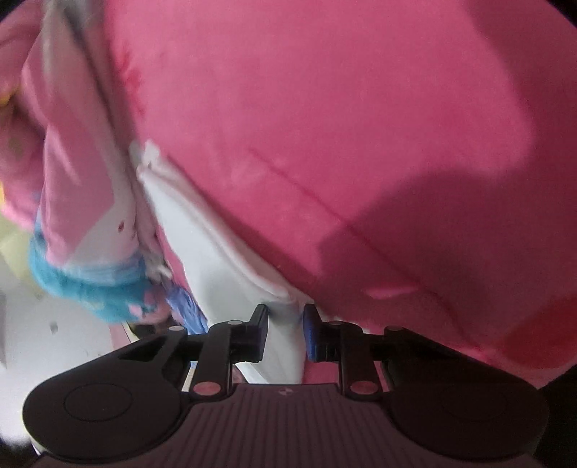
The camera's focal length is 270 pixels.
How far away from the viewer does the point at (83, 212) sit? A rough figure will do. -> 33 centimetres
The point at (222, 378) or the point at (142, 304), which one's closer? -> the point at (222, 378)
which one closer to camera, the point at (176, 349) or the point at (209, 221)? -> the point at (176, 349)
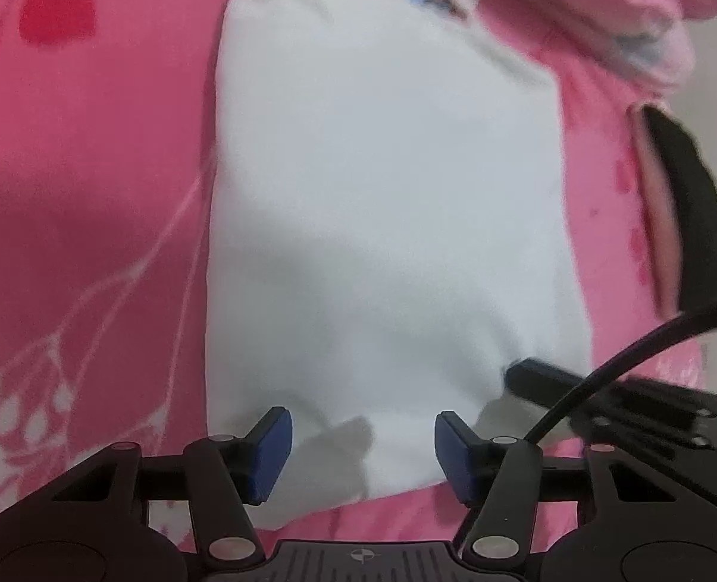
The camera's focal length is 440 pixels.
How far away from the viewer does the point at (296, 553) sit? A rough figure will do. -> 6 centimetres
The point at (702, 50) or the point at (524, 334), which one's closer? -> the point at (524, 334)
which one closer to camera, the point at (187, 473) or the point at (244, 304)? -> the point at (187, 473)
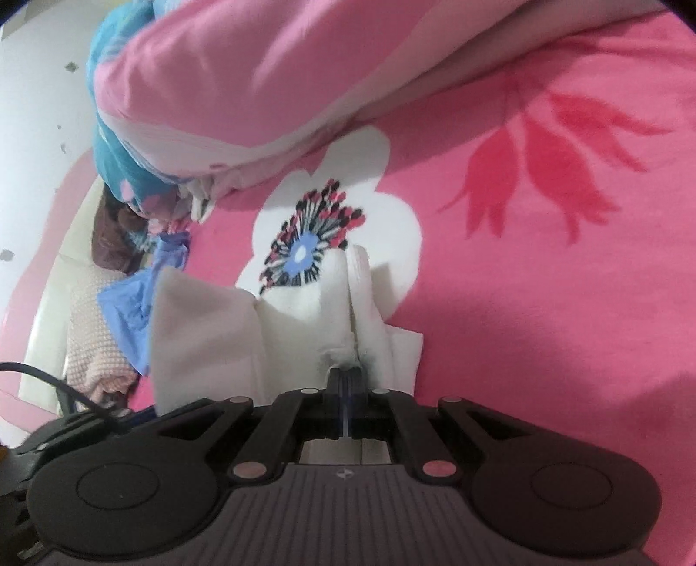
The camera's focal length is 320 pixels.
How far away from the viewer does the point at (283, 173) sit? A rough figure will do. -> 34 centimetres
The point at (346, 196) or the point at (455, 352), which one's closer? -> the point at (455, 352)
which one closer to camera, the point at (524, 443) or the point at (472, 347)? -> the point at (524, 443)
